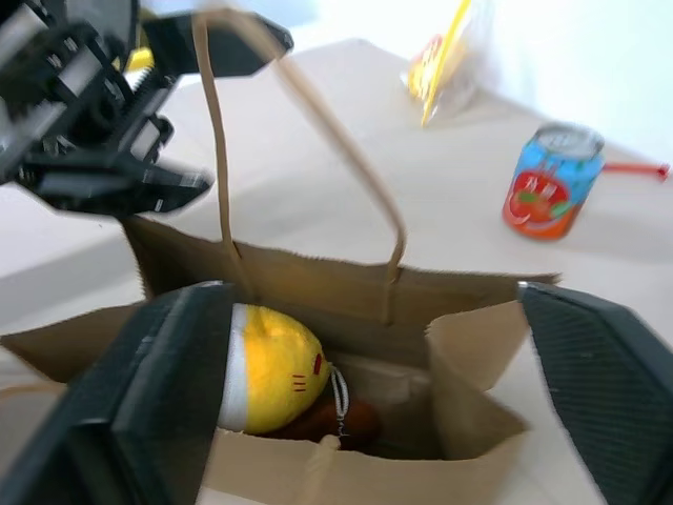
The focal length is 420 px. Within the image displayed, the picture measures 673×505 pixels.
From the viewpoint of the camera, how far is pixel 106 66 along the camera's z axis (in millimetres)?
178

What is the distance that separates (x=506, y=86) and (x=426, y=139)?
0.162 meters

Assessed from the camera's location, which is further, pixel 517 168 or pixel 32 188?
pixel 517 168

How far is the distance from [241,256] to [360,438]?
125mm

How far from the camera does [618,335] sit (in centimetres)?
6.9

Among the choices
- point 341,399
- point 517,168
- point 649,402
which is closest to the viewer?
point 649,402

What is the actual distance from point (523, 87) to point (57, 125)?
562mm

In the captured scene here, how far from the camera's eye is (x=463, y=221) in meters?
0.405

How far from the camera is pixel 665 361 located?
2.52 inches

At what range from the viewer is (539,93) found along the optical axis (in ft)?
1.770

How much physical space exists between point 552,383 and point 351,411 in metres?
0.174

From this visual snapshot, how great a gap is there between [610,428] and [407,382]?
20.8 cm

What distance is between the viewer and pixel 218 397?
81 millimetres

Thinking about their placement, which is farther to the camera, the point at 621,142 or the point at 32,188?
the point at 621,142

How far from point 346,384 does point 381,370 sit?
2.5 centimetres

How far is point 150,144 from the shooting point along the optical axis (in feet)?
0.686

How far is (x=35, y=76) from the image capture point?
154 mm

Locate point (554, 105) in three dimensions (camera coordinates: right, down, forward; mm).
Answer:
(289, -190, 531)

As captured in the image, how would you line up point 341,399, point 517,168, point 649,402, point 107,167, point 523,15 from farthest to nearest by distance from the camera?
point 523,15, point 517,168, point 341,399, point 107,167, point 649,402

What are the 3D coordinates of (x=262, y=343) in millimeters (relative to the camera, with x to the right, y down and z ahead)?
(-36, 47, 217)

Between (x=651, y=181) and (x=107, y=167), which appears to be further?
(x=651, y=181)

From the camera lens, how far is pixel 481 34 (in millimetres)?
556

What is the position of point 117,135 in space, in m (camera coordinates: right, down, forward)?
(-0.098, -0.054, 0.188)
